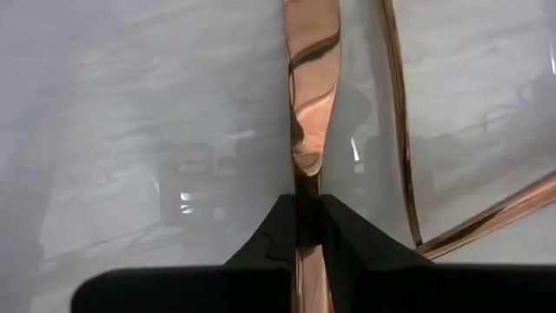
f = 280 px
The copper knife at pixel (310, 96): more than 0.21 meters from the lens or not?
No

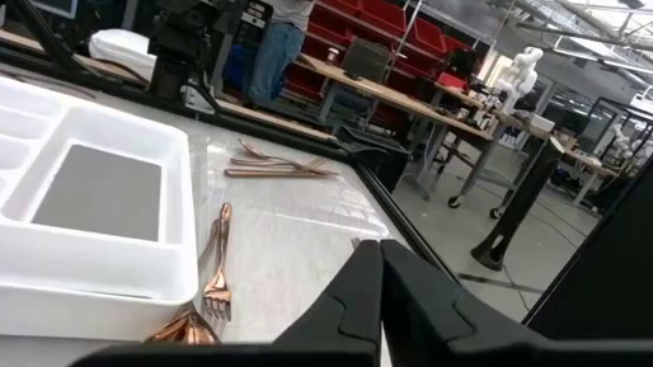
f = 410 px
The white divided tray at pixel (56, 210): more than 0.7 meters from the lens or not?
No

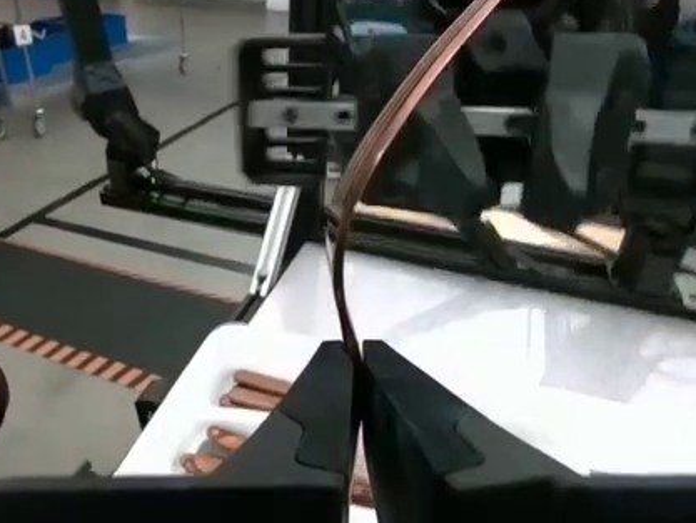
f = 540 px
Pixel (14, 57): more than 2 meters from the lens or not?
Yes

